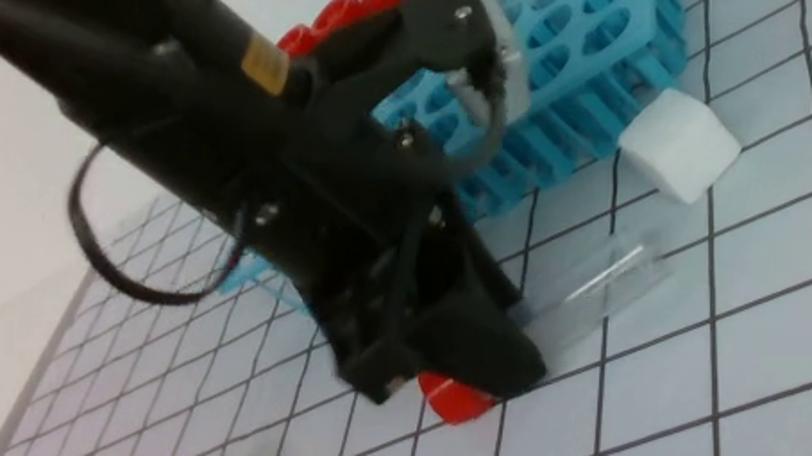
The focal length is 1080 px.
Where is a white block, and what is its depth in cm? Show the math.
Position in the image: (676, 143)
Endpoints: (645, 109), (716, 180)
Size in the image = √((716 - 645)² + (180 - 109)²) = 100 px
Real size ≈ 3.9 cm
Depth = focal length × real size / size in the image = 1080 × 3.9 / 100 = 42.1 cm
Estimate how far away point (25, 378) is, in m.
0.80
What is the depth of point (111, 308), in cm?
77.0
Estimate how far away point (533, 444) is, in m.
0.39
